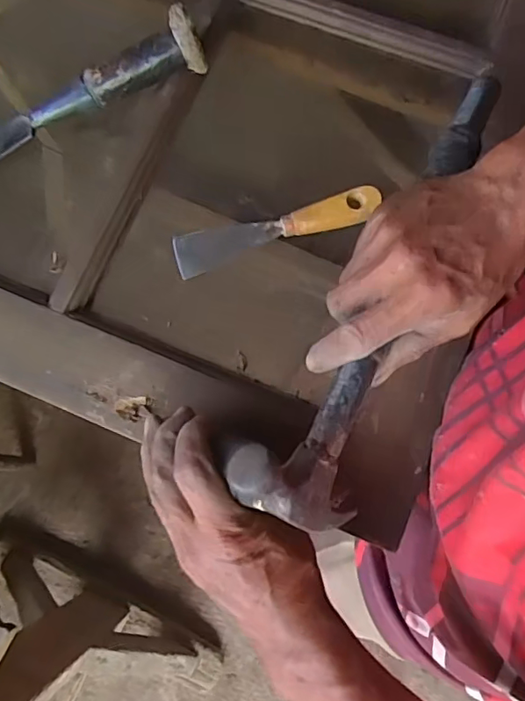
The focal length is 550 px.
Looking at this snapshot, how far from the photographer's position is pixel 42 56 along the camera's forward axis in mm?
795

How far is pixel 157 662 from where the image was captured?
1.03 meters

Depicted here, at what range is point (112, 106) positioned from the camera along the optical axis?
17.99 inches

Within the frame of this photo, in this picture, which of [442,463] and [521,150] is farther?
[442,463]

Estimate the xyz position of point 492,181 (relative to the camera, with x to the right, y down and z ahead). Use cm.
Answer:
(13.1, -9.7, 31.2)

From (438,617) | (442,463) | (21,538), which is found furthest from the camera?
(21,538)

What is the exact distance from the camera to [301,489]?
29.1cm

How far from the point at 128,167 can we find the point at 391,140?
1.029 feet

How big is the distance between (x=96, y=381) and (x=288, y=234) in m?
0.19

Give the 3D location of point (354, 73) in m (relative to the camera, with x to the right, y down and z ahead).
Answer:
(0.083, -0.252, 0.496)

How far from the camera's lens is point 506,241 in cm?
30.2

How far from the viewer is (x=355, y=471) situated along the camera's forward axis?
0.39m

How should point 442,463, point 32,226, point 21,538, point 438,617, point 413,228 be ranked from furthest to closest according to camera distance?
point 21,538 → point 32,226 → point 438,617 → point 442,463 → point 413,228

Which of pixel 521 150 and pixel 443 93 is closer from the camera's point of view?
pixel 521 150

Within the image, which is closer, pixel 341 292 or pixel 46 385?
pixel 341 292

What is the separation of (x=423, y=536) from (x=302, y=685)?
0.537 ft

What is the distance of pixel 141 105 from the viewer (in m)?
0.46

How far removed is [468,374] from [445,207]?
119 mm

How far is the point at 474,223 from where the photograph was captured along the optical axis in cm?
30.3

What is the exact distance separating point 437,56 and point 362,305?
287 mm

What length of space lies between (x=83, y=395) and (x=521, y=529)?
1.010 ft

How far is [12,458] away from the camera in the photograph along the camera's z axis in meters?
1.20

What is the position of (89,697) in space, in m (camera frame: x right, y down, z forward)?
(-0.363, 0.726, 1.143)
